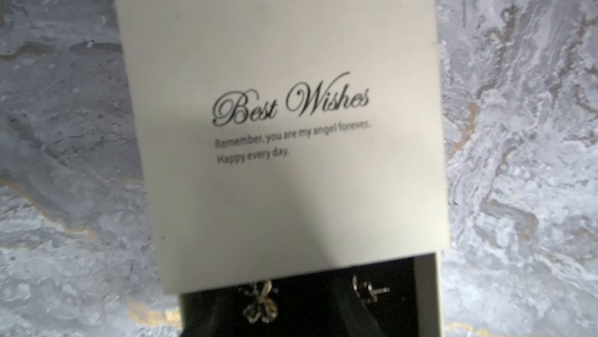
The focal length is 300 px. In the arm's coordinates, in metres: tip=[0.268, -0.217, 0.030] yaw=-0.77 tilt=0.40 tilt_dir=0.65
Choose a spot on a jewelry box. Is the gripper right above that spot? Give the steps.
Jewelry box: pixel (277, 62)
Going straight down, the gripper lands at: (278, 263)
Offset right in the image ≈ -0.002 m
Offset up in the image ≈ 0.067 m
Image right, in the arm's axes = (cos(yaw), sin(yaw)) = (cos(-0.77), sin(-0.77)) = (0.718, -0.696)
Image up, in the arm's axes = (-sin(yaw), cos(yaw)) = (0.696, 0.718)
Move = offset right × image right + offset up × image up = -0.002 × (0.718, -0.696) + 0.067 × (0.696, 0.718) = (0.045, 0.049) m
New position = tip + move = (0.268, -0.217) + (0.045, 0.049) = (0.313, -0.168) m
Length of the move = √(0.045² + 0.049²) = 0.067 m
Lined up (within 0.02 m)? 0.067 ≥ 0.02, so no
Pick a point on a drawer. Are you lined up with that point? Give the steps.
Drawer: pixel (429, 317)
Going straight down, the gripper lands at: (278, 263)
Offset right in the image ≈ 0.055 m
Offset up in the image ≈ -0.016 m
Image right, in the arm's axes = (cos(yaw), sin(yaw)) = (cos(-0.77), sin(-0.77)) = (0.718, -0.696)
Image up, in the arm's axes = (-sin(yaw), cos(yaw)) = (0.696, 0.718)
Move = offset right × image right + offset up × image up = 0.055 × (0.718, -0.696) + (-0.016) × (0.696, 0.718) = (0.028, -0.050) m
New position = tip + move = (0.268, -0.217) + (0.028, -0.050) = (0.296, -0.267) m
Length of the move = √(0.028² + (-0.050)²) = 0.057 m
Lined up (within 0.02 m)? 0.057 ≥ 0.02, so no
